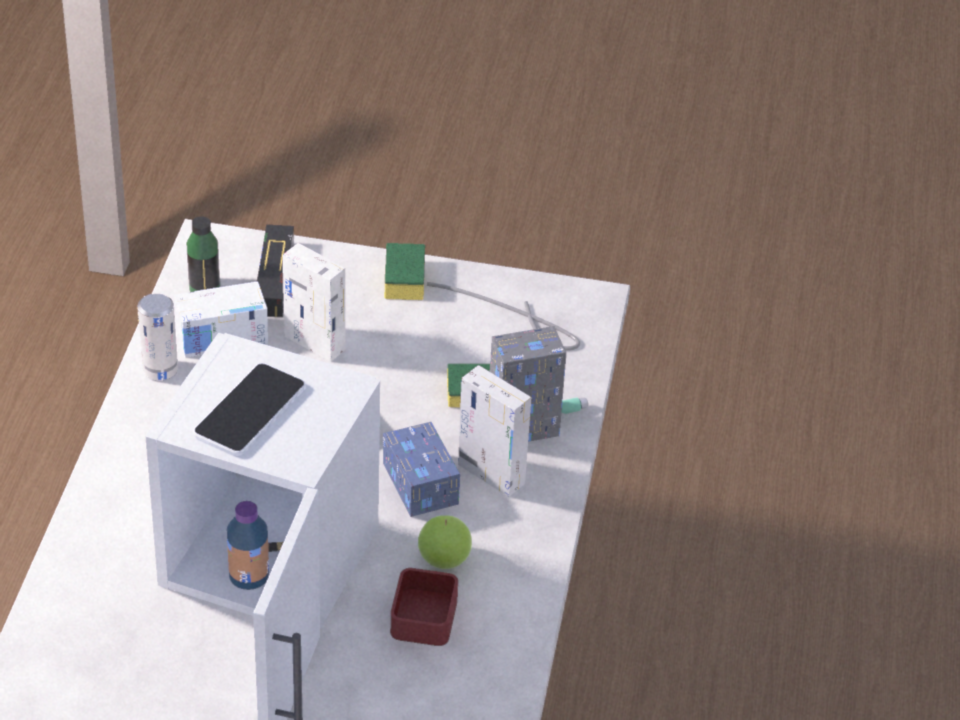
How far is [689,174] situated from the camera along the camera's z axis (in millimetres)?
5055

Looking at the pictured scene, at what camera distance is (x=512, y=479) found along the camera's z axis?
330.3 centimetres

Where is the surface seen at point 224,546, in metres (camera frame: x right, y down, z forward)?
(-0.354, 0.258, 3.208)

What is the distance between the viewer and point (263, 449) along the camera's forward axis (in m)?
2.97

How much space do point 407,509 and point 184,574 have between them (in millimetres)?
335

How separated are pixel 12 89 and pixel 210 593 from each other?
234.5 cm

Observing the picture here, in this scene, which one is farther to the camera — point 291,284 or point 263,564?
point 291,284

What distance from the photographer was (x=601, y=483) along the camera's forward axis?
171.15 inches

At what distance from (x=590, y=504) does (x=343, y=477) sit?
1.33 metres

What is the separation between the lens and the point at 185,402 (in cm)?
302.9

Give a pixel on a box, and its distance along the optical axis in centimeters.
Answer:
(421,469), 326.8 centimeters

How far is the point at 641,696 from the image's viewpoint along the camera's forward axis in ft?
13.04

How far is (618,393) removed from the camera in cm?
453.1

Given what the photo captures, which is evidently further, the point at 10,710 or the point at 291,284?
the point at 291,284

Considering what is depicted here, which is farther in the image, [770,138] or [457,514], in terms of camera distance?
[770,138]

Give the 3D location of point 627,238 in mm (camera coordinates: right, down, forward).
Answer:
(311, -256, 4885)

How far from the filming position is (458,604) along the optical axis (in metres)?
3.17

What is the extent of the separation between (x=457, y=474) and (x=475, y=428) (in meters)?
0.07
